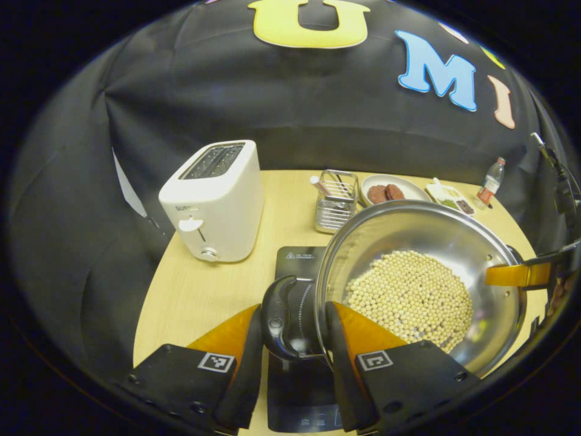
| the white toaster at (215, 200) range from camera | 25.5 centimetres |
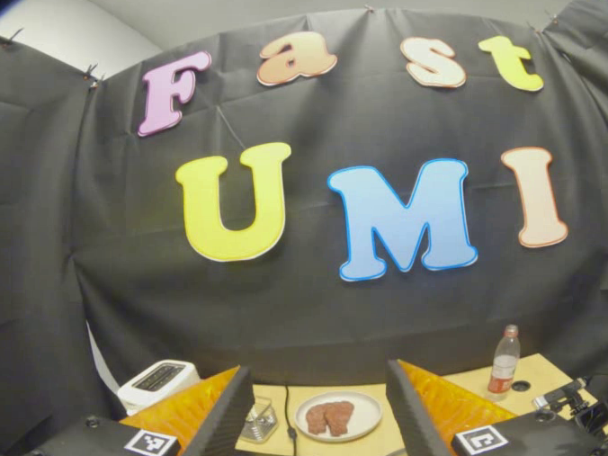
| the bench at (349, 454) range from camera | 43.3 centimetres |
